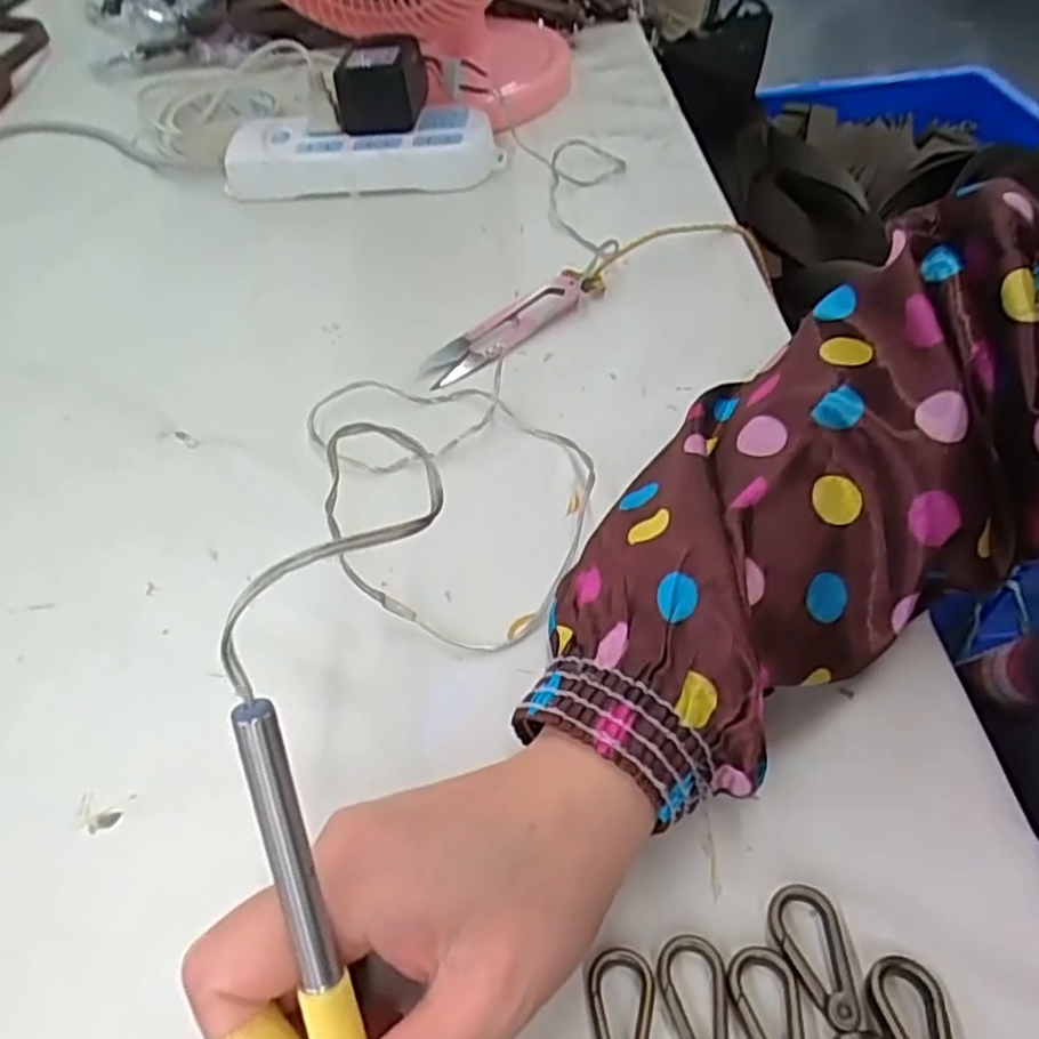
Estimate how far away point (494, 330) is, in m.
0.412
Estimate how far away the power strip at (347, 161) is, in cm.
56.1
